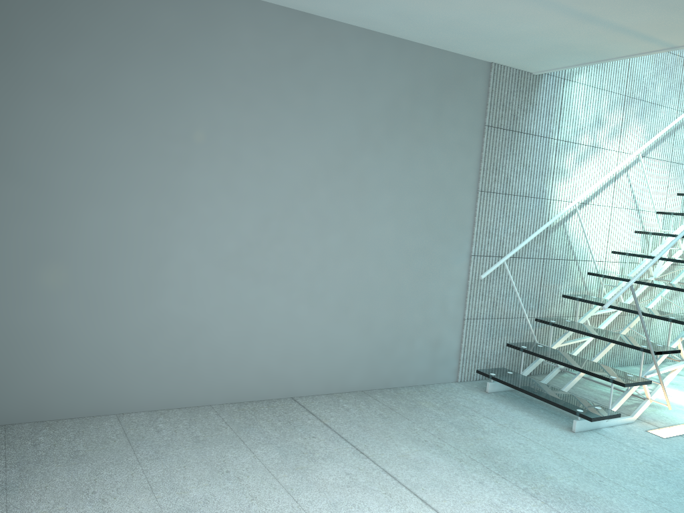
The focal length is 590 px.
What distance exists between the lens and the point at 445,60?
3459 mm

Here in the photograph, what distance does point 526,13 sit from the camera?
2.71 metres

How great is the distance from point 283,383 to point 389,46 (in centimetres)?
192

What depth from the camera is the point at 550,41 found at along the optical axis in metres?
3.09

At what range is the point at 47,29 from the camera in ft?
7.98

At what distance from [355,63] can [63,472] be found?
2.32m

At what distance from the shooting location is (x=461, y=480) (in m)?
2.38

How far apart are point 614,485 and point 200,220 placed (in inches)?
84.9

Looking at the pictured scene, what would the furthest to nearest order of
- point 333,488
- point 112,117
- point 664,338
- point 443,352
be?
point 664,338
point 443,352
point 112,117
point 333,488

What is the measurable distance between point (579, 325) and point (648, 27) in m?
1.84

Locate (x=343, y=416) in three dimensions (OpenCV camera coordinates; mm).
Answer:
(8, 903, 2961)

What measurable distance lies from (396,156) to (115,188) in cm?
152

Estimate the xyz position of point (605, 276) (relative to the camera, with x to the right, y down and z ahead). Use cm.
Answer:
(177, 27, 398)

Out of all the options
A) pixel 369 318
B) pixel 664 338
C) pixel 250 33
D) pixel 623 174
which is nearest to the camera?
pixel 250 33

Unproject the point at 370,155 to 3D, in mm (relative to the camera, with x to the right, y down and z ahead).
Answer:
(157, -442, 3268)

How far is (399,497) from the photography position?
86.2 inches

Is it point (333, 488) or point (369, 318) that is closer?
point (333, 488)

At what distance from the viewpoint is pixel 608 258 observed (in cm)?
437

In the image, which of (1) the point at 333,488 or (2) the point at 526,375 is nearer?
(1) the point at 333,488

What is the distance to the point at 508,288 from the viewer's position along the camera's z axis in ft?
12.7

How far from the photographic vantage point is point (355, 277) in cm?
330

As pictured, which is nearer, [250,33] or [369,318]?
[250,33]

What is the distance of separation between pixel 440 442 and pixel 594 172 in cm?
243
